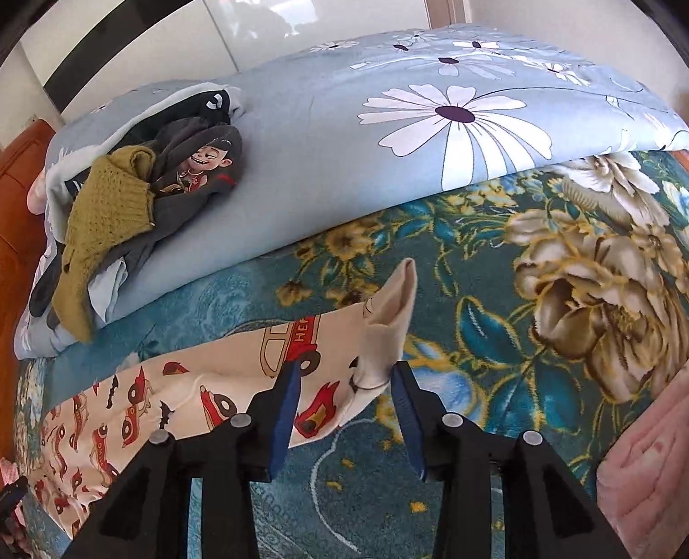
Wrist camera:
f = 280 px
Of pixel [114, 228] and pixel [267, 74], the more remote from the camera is pixel [267, 74].
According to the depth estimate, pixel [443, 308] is one hundred ninety-one millimetres from the camera.
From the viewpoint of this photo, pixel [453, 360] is one hundred sixty-nine millimetres away.
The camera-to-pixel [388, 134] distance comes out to two hundred forty-seven millimetres.
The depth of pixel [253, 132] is three hundred fifty-three millimetres.
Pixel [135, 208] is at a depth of two hundred seventeen millimetres.
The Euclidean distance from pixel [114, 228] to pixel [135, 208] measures thirty-eight millimetres.
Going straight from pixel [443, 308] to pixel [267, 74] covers eight hundred ninety-four millimetres.
